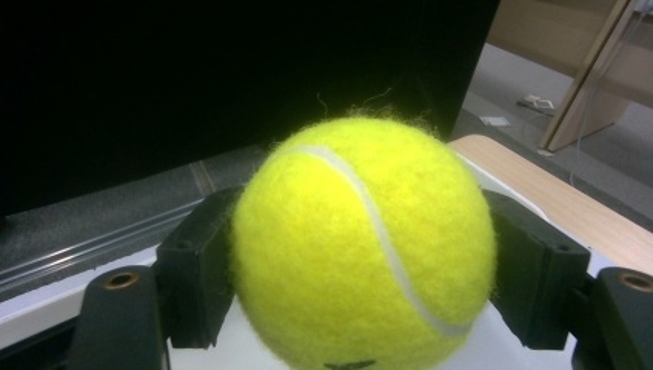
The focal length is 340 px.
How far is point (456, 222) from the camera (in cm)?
6.8
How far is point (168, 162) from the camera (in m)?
1.162
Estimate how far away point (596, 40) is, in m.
1.222
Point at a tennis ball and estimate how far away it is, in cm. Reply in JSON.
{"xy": [364, 252], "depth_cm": 6.3}
